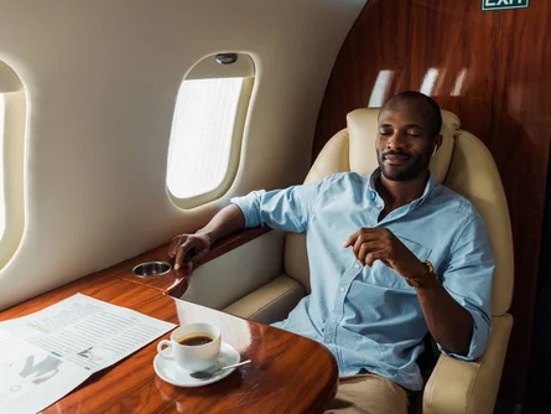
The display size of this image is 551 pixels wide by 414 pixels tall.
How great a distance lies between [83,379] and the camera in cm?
123

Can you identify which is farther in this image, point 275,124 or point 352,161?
point 275,124

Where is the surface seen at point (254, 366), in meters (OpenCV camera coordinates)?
(-0.05, 0.36, 1.27)

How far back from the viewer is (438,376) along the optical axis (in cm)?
148

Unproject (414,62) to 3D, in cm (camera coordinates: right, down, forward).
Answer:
(60, -62, 238)

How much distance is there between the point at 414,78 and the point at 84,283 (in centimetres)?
157

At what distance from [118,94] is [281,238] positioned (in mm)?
989

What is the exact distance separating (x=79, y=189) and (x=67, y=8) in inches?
22.4

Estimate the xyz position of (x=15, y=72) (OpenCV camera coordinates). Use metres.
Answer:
(-0.65, -0.34, 1.41)

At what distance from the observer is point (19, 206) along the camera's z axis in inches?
63.1

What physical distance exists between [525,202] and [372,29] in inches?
39.6

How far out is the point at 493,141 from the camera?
7.30 ft

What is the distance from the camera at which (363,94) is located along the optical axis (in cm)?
258

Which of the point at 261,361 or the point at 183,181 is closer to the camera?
the point at 261,361

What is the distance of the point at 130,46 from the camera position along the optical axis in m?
1.61

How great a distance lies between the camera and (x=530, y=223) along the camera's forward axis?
2.20m

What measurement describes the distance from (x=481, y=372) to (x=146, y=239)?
1217 mm

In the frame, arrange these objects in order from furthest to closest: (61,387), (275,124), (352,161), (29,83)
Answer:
1. (275,124)
2. (352,161)
3. (29,83)
4. (61,387)

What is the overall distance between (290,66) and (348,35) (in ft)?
1.24

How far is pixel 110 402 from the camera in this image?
1164mm

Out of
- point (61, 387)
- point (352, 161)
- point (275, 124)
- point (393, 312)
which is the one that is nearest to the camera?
point (61, 387)

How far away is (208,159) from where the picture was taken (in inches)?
96.3
